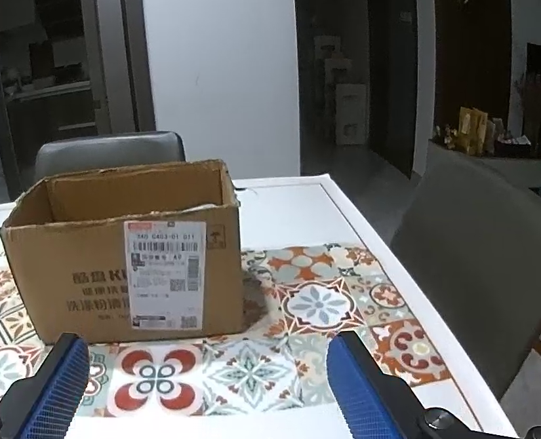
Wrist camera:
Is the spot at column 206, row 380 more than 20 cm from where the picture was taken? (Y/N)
Y
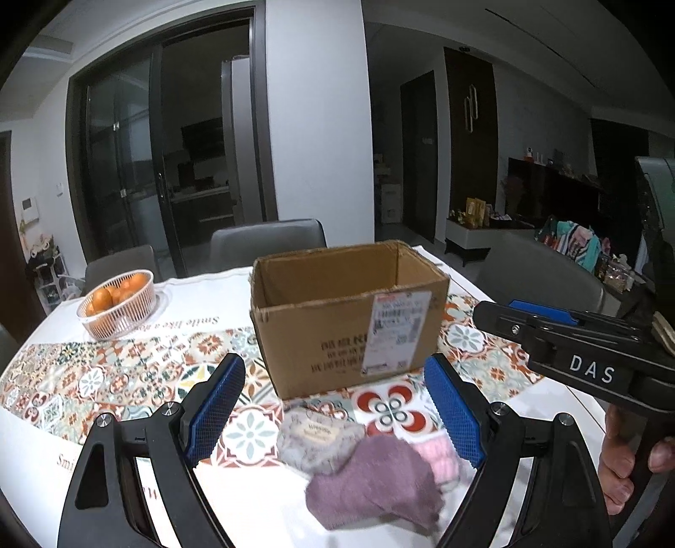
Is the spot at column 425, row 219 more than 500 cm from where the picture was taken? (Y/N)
N
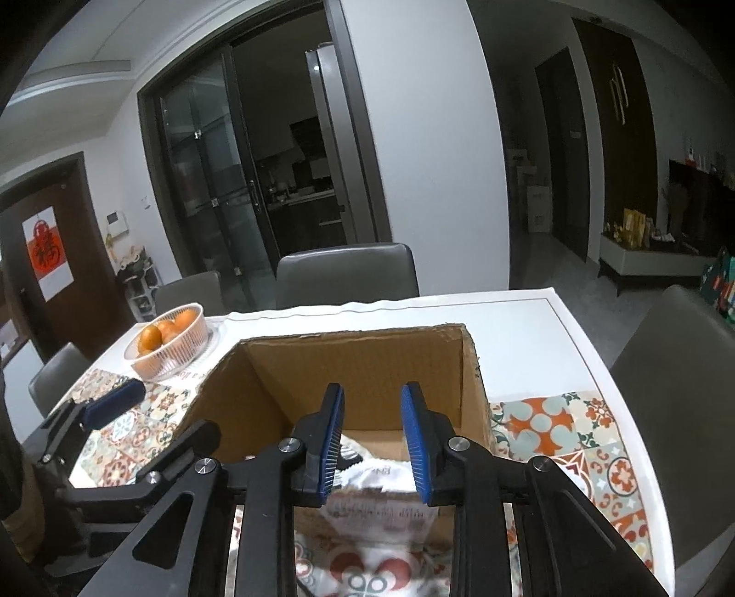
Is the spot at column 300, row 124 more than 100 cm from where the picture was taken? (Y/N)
Y
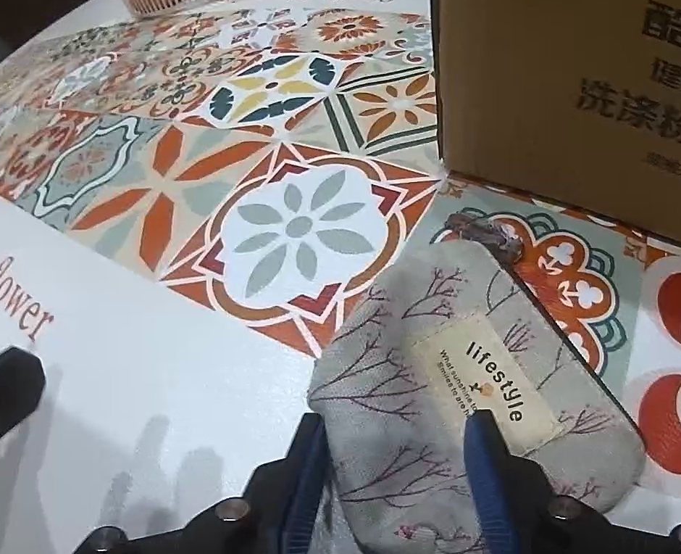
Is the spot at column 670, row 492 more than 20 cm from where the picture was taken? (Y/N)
N
